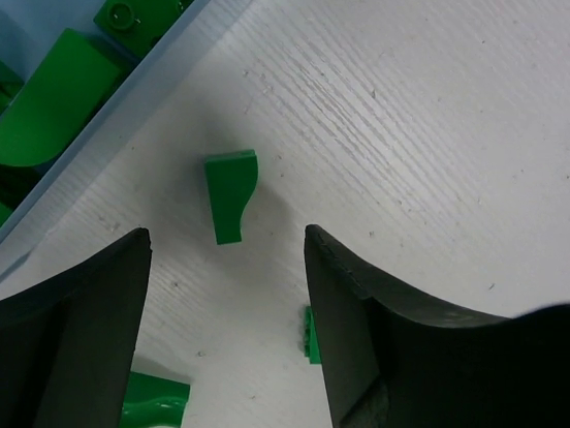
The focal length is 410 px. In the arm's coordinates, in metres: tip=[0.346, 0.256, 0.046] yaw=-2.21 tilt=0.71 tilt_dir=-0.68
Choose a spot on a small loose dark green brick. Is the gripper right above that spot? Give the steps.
Small loose dark green brick: pixel (231, 195)
Spot straight below the gripper: (227, 233)
Offset right in the image ≈ 0.002 m
Offset up in the image ≈ 0.014 m
Image right, in the arm's axes = (cos(yaw), sin(yaw)) = (cos(-2.21), sin(-2.21)) = (-0.597, -0.803)
Image up, in the arm's axes = (-sin(yaw), cos(yaw)) = (0.803, -0.597)
Move = offset right × image right + offset up × image up = 0.002 × (-0.597, -0.803) + 0.014 × (0.803, -0.597) = (0.010, -0.010) m
Goal = tip + move = (0.346, 0.256) + (0.010, -0.010) = (0.356, 0.246) m
Distance to move = √(0.010² + (-0.010)²) = 0.014 m
Lined up (within 0.02 m)? 0.014 < 0.02, so yes
